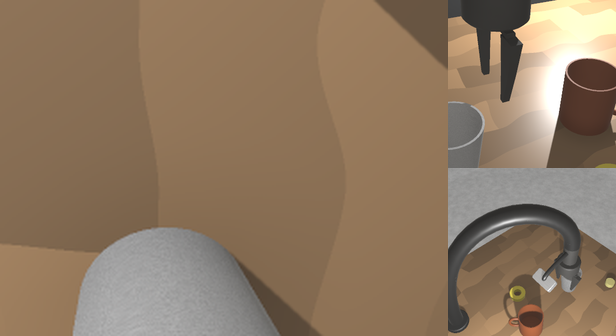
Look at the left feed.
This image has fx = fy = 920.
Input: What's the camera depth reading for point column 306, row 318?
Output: 34.6 centimetres
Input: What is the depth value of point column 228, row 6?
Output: 28.7 centimetres
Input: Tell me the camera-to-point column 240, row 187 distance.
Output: 31.6 centimetres
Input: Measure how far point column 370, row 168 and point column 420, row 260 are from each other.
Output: 4.4 centimetres
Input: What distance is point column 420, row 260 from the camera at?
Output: 34.2 centimetres
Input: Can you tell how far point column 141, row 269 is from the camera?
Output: 29.1 centimetres
